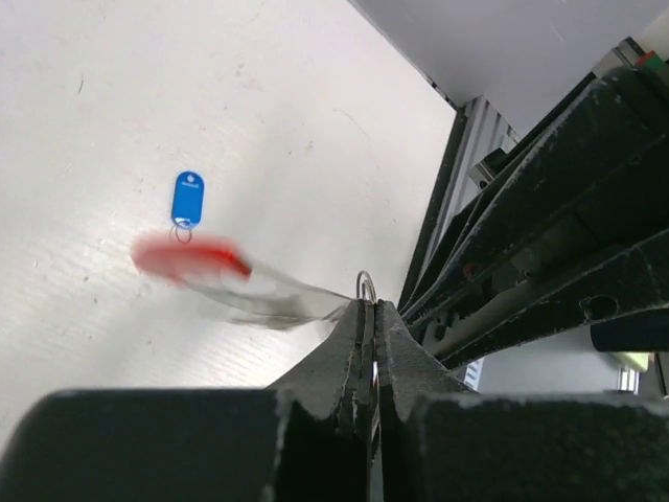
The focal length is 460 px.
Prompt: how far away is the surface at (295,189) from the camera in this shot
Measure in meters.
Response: 0.450 m

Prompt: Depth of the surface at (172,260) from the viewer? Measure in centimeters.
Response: 37.2 cm

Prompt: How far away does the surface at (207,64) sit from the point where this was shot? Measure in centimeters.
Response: 42.0 cm

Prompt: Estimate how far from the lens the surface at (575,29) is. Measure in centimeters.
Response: 53.3 cm

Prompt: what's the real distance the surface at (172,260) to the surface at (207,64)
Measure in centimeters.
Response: 18.2 cm

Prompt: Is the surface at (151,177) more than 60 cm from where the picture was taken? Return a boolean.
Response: false

